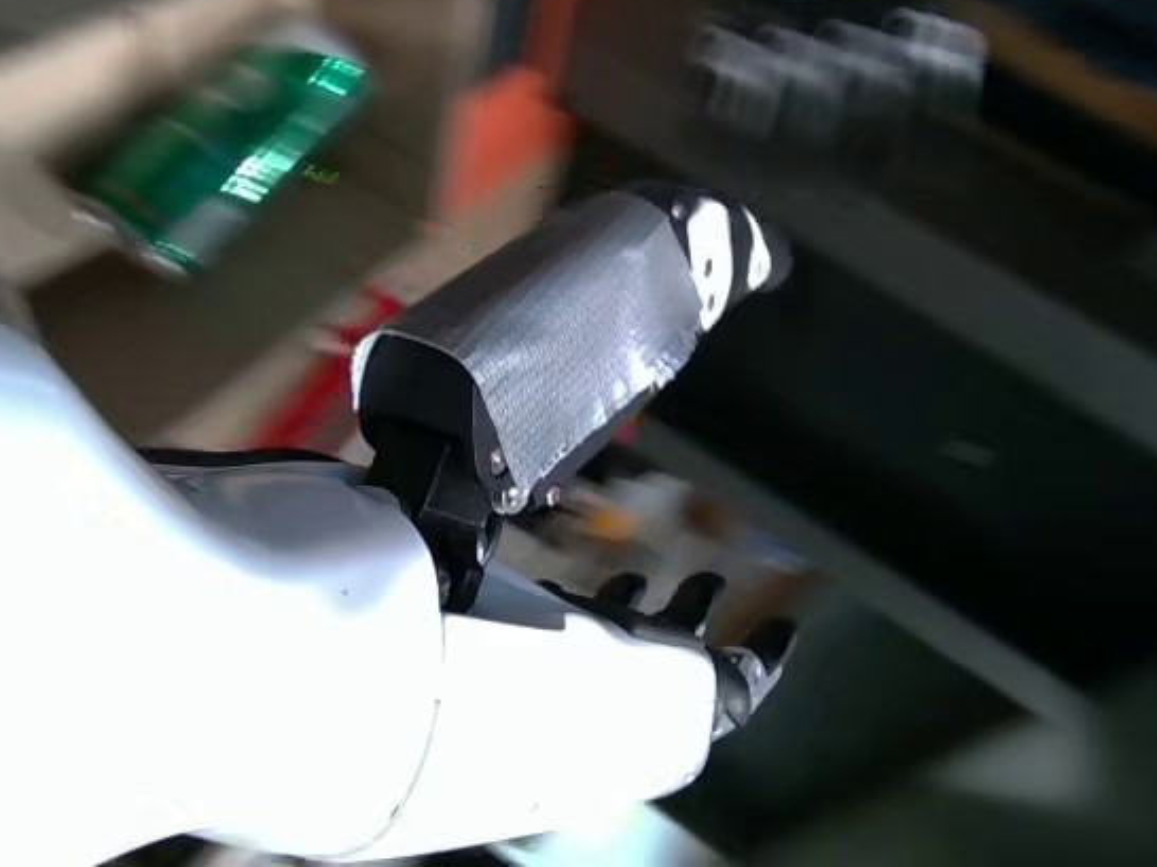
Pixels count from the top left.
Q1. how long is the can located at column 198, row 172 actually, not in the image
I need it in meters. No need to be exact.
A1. 0.12 meters

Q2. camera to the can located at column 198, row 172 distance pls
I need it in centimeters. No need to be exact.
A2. 34 centimeters

